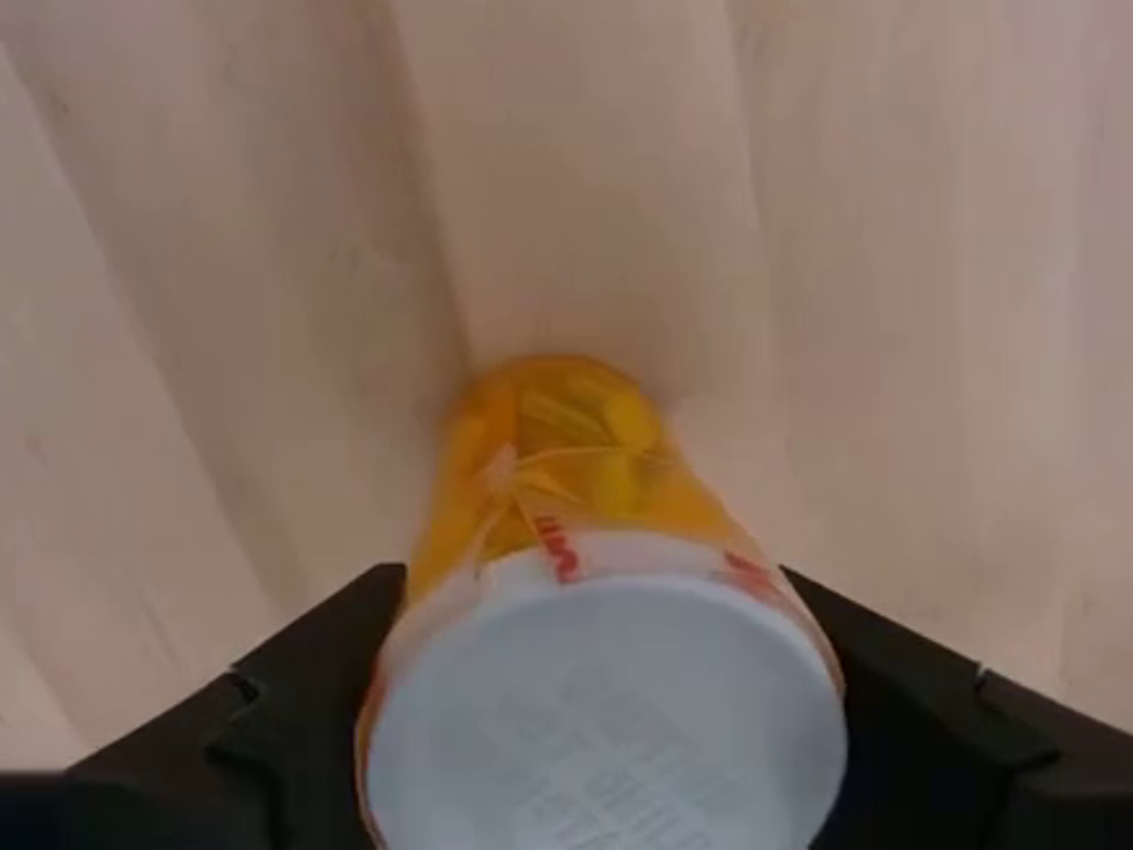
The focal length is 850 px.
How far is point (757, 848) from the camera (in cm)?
7.7
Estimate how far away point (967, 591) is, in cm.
14.9
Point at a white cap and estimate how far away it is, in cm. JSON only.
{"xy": [591, 734], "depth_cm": 7.3}
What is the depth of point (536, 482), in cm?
8.6
